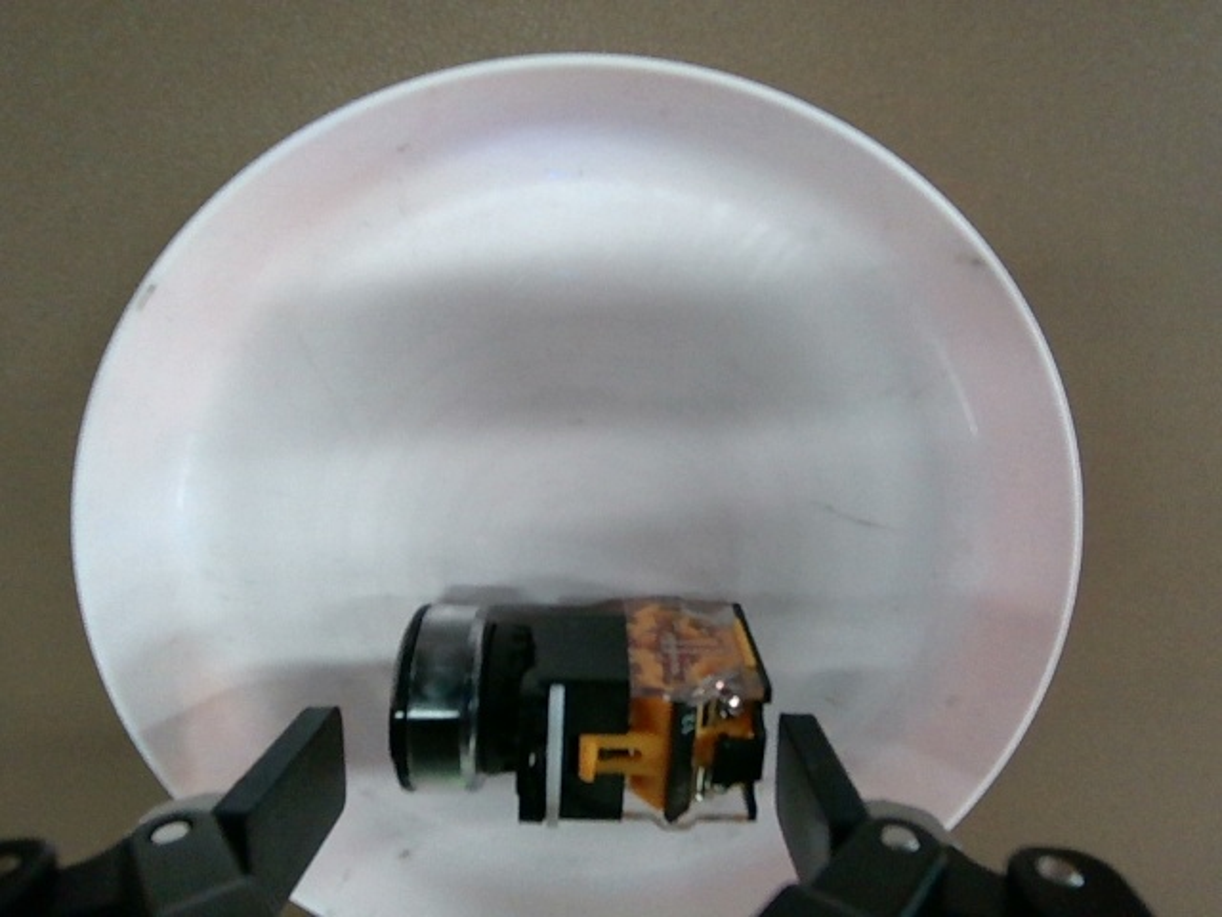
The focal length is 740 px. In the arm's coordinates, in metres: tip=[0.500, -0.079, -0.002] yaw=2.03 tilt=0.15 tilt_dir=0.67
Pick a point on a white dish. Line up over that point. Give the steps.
White dish: pixel (579, 325)
Spot straight below the gripper: (567, 731)
Error right in the picture ≈ 0.005 m
Error up in the picture ≈ 0.089 m
Picture right, in the arm's axes = (cos(yaw), sin(yaw)) = (cos(2.03), sin(2.03)) = (-0.443, 0.896)
Picture up, in the arm's axes = (-sin(yaw), cos(yaw)) = (-0.896, -0.443)
Move = error right × picture right + error up × picture up = 0.005 × (-0.443, 0.896) + 0.089 × (-0.896, -0.443) = (-0.082, -0.035) m
Goal = tip + move = (0.500, -0.079) + (-0.082, -0.035) = (0.418, -0.114) m
Distance to move = √((-0.082)² + (-0.035)²) = 0.089 m
Lined up already (within 0.02 m)? 0.089 ≥ 0.02, so no
